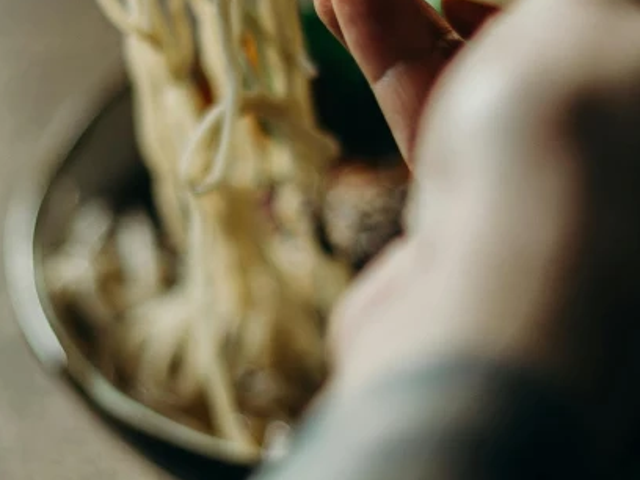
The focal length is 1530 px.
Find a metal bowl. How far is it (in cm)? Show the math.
Location: (40, 231)
Edges: (58, 118), (140, 444)
Apparent size = sqrt((140 - 58)^2 + (444 - 118)^2) = 336 px
Physical size: about 12.6 cm
Depth = focal length * physical size / apparent size = 1530 * 12.6 / 336 = 57.4 cm
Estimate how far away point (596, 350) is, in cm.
30.7
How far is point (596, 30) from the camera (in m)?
0.339
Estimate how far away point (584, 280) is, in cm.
31.3
